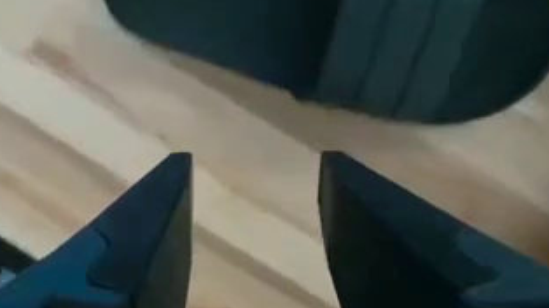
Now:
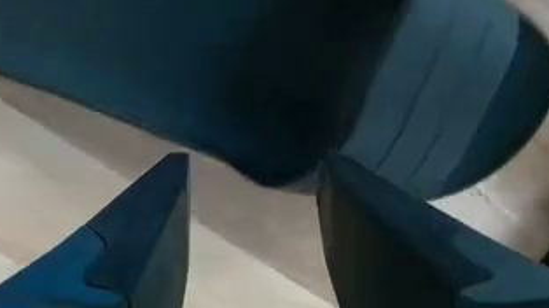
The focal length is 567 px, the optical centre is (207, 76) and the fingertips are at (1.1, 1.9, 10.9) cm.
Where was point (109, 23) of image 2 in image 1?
[214, 12]
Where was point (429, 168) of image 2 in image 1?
[413, 101]
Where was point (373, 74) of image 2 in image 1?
[331, 35]
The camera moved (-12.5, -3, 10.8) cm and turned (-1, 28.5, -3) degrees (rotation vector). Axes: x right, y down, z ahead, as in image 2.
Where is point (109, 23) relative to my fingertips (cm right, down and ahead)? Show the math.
Same point in image 1: (214, 12)
Lens distortion: small
Without the rotation = (214, 12) rotated by (1, -28.5, 3) degrees = (-88, -15)
Parallax in x = -88 - 109 = -197 px
Pixels from centre = -88 - 207 = -295 px
Depth = (focal length · move right - pixels from centre · move ahead) / parallax = (567 · (-12.5) - (-295) · 10.8) / (-197) = (-7087.5 - (-3186)) / (-197) = -3901.5 / (-197) = 19.8 cm
Right of the camera = (x - centre x) · depth / focal length = (109 - 207) · 19.8 / 567 = -3.4 cm
Down from the camera = (y - centre y) · depth / focal length = (23 - 76) · 19.8 / 567 = -1.9 cm
From the fingertips = (right, down, depth) - fingertips = (-3.4, -1.9, 19.8) - (1.1, 1.9, 10.9) = (-4.5, -3.8, 8.9) cm
Between the fingers? no
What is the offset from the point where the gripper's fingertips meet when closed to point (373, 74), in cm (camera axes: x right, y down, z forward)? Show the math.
Same point in image 1: (331, 35)
Lens distortion: small
Without the rotation = (331, 35) rotated by (1, -28.5, 3) degrees = (45, 23)
Parallax in x = 45 - 373 = -328 px
Pixels from centre = 45 - 207 = -162 px
Depth = (focal length · move right - pixels from centre · move ahead) / parallax = (567 · (-12.5) - (-162) · 10.8) / (-328) = (-7087.5 - (-1749.6)) / (-328) = -5337.9 / (-328) = 16.3 cm
Right of the camera = (x - centre x) · depth / focal length = (373 - 207) · 16.3 / 567 = 4.8 cm
Down from the camera = (y - centre y) · depth / focal length = (74 - 76) · 16.3 / 567 = -0.1 cm
From the fingertips = (right, down, depth) - fingertips = (4.8, -0.1, 16.3) - (1.1, 1.9, 10.9) = (3.7, -2.0, 5.4) cm
Between the fingers? no
